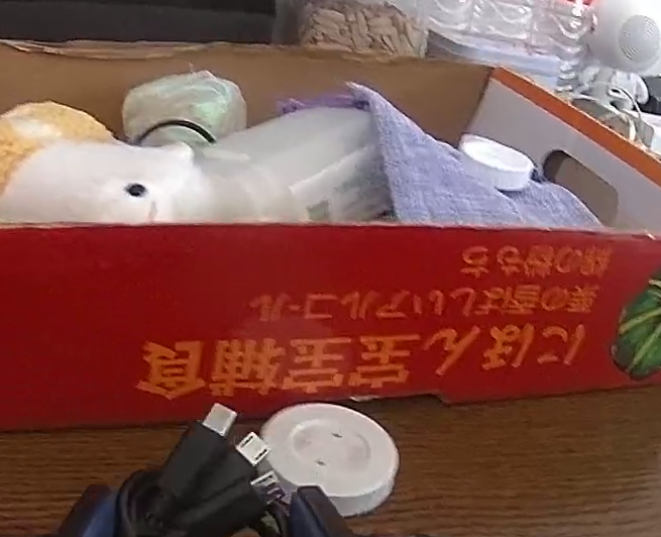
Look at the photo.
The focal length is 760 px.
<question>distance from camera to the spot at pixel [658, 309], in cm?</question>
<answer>26.5 cm.</answer>
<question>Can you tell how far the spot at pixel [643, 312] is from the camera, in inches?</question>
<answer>10.3 in.</answer>
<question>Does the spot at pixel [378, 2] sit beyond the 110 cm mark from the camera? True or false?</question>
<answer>False.</answer>
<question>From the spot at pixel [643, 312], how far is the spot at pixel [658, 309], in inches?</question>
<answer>0.3 in.</answer>
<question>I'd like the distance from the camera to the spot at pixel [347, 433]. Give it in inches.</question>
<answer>8.6 in.</answer>
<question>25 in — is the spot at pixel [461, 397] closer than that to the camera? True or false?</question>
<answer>True.</answer>
